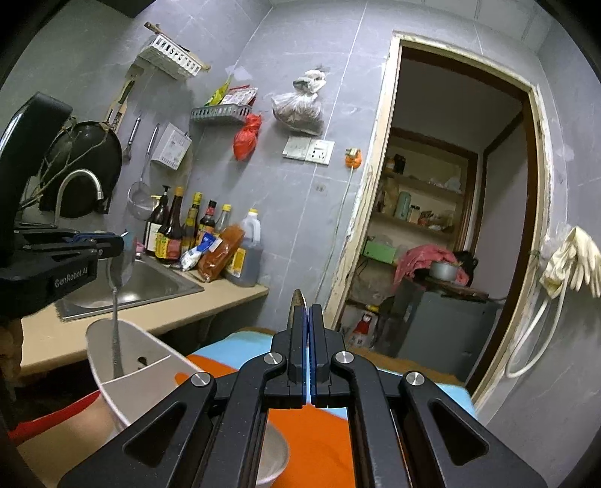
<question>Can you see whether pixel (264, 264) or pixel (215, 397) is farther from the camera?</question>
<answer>pixel (264, 264)</answer>
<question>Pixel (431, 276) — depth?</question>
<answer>128.3 centimeters</answer>
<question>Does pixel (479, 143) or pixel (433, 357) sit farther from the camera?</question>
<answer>pixel (479, 143)</answer>
